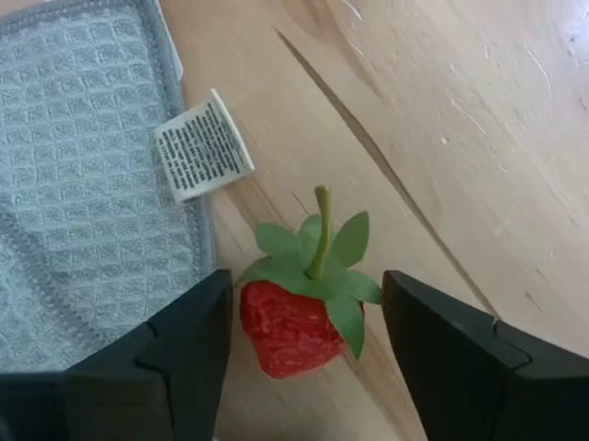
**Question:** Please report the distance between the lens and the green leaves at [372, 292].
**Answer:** 4.2in.

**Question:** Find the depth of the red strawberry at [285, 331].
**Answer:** 3.8in.

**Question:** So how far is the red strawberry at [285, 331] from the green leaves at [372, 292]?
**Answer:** 1.0in.

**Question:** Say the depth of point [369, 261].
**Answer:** 4.7in.

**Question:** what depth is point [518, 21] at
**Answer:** 5.1in.

